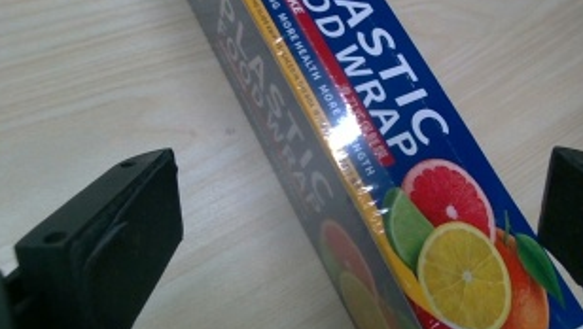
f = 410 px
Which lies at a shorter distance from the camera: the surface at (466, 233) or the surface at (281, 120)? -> The surface at (466, 233).
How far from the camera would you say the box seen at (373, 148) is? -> 12 cm.
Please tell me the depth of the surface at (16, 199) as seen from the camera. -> 15 cm.
